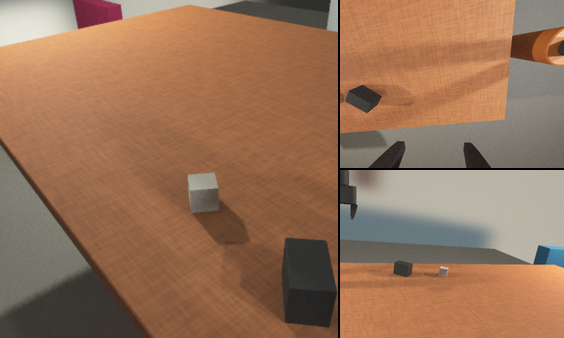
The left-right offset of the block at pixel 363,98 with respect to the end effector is 9.0 inches left.
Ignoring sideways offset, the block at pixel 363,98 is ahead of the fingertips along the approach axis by 7.5 inches.
